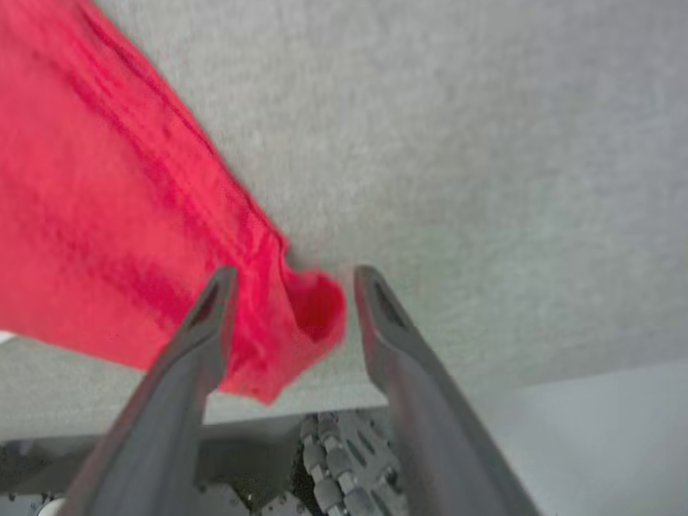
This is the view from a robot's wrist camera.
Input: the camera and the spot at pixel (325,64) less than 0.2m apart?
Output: Yes
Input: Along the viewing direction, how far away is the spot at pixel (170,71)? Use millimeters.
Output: Approx. 107mm
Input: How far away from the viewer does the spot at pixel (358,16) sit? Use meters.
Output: Approx. 0.110m
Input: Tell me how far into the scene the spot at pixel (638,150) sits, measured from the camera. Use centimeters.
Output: Approx. 12.0cm
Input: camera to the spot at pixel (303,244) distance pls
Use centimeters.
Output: Approx. 12.6cm
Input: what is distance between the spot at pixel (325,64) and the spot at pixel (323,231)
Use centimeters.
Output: Approx. 5.2cm
